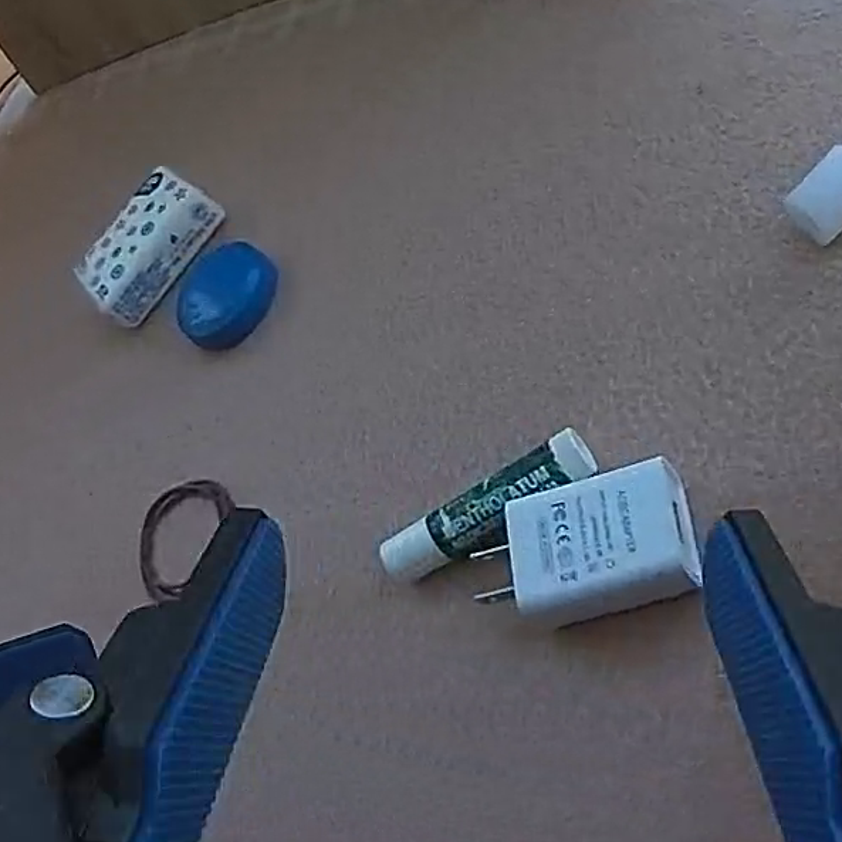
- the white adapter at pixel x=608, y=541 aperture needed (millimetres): 49
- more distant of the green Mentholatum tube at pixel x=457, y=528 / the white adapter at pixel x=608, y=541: green Mentholatum tube
